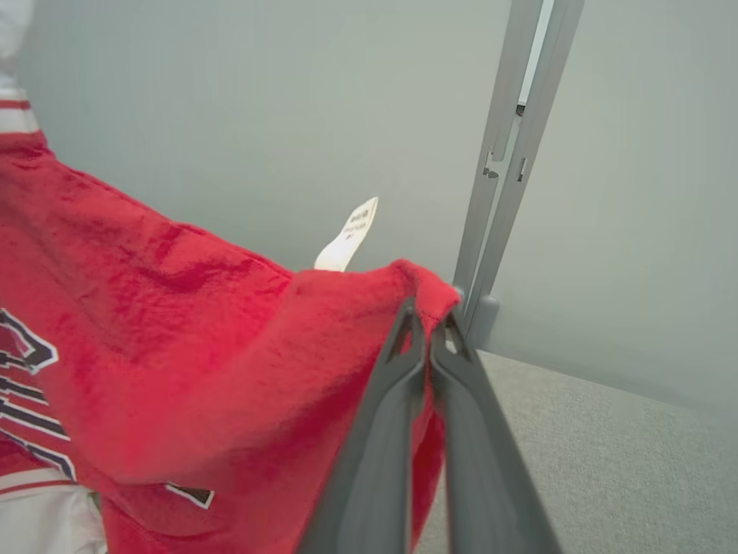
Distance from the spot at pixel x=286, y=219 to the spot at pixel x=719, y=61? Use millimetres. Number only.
697

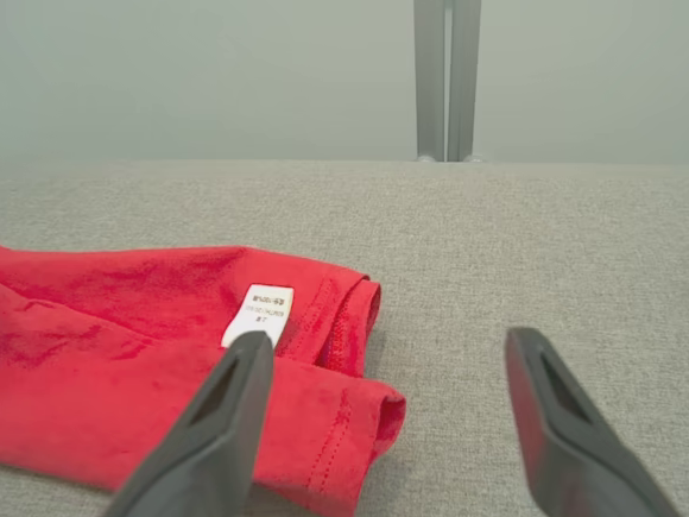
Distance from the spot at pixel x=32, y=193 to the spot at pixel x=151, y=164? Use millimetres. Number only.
99

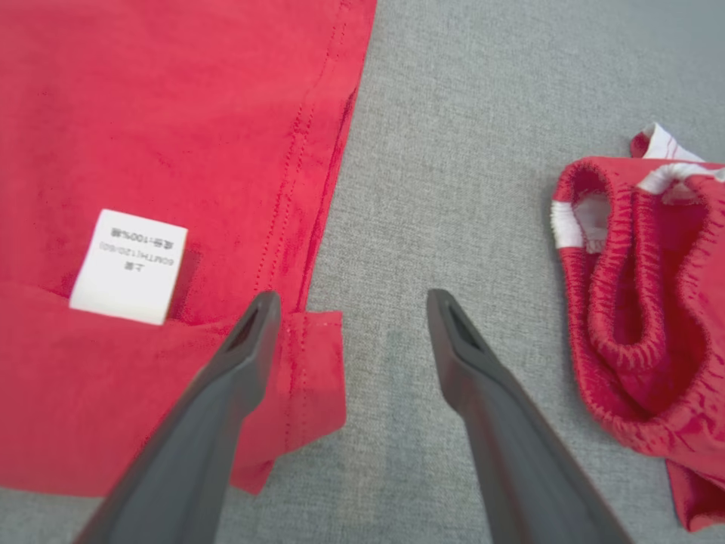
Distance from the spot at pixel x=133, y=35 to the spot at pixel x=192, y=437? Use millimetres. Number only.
175

